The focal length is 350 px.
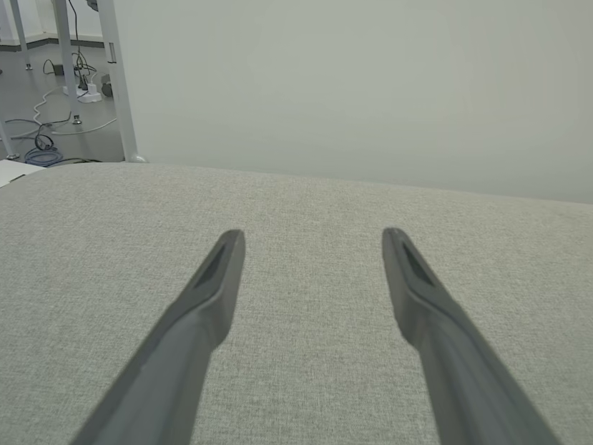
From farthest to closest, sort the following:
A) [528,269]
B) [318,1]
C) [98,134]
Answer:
1. [98,134]
2. [318,1]
3. [528,269]

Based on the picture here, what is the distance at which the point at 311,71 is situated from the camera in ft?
1.96

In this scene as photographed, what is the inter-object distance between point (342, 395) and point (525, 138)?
641mm

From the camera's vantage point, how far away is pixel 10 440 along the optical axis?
0.18 meters

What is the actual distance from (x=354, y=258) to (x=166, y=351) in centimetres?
25.6

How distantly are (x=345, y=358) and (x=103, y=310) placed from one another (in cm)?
17.4

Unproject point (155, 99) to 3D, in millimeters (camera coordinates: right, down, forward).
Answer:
(-265, -232, 649)

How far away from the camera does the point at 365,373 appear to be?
225mm

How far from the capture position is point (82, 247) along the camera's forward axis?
0.30 metres

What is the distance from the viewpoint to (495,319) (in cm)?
26.8

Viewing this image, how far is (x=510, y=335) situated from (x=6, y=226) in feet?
1.48

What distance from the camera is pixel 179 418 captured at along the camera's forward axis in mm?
65

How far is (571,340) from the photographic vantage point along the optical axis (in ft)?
0.84

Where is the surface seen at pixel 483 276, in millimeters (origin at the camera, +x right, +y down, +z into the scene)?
(166, 48, 306)

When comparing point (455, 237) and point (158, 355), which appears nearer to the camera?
point (158, 355)

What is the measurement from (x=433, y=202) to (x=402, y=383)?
0.852 ft

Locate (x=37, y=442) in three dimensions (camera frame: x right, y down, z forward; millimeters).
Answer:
(-136, 116, 179)

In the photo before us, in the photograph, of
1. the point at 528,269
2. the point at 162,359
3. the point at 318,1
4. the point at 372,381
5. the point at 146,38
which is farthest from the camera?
the point at 146,38

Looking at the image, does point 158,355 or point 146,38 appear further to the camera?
point 146,38

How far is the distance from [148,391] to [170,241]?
0.27 m

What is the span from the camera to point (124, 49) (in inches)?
23.53

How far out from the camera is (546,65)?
1.846 ft

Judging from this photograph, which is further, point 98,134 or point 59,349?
point 98,134
